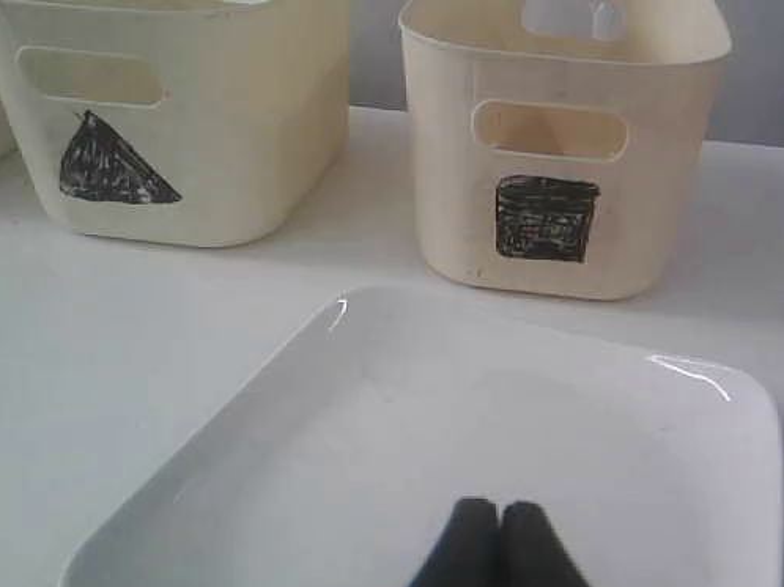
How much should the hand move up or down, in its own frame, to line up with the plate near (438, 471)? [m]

down 0.105

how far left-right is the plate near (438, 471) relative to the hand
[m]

left 0.025

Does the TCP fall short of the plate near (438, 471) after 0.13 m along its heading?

Yes.

